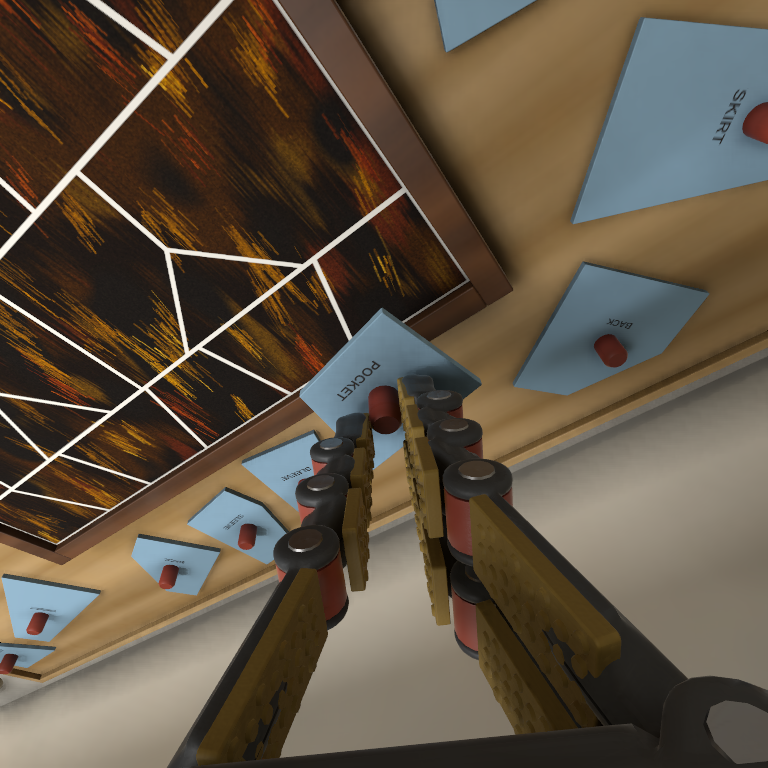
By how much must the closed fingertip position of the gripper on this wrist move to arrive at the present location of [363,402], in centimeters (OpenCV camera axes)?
(-1.0, -1.7, 2.4)

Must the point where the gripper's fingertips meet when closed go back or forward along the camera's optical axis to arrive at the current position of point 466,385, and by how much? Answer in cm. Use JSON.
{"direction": "forward", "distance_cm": 2.1}

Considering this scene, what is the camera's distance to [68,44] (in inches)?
6.15

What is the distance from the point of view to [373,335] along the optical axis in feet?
0.56

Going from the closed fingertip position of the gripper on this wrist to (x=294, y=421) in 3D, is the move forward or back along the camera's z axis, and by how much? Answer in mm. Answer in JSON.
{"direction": "forward", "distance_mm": 106}

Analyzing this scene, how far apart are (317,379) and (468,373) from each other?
6.0cm

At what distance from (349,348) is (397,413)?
3.1 cm

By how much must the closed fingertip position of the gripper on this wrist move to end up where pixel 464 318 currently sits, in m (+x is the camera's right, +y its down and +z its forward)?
(0.039, -0.057, 0.066)

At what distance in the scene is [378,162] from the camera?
0.614 ft

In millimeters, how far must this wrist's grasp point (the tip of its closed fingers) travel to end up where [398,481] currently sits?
187

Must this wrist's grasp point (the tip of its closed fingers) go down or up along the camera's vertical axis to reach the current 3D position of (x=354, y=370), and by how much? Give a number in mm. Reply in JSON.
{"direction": "up", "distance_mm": 30}

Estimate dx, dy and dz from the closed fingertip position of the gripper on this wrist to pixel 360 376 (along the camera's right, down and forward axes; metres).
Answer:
(-0.011, -0.027, 0.015)

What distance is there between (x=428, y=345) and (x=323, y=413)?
5.4 centimetres

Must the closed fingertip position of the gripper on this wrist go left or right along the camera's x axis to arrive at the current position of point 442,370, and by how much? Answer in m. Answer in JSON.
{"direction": "right", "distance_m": 0.021}

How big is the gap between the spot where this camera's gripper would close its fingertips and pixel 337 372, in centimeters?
3.7

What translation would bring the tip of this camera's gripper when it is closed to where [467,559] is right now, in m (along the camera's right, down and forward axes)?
(0.016, 0.013, -0.068)

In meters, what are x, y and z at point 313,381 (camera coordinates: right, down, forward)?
(-0.028, -0.001, 0.183)

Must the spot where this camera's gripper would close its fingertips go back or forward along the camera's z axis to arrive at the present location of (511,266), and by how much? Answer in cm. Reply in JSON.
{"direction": "forward", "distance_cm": 6.8}

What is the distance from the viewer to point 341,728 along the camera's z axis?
332 millimetres

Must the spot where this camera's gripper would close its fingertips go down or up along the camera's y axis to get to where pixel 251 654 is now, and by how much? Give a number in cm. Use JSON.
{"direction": "down", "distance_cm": 2.1}
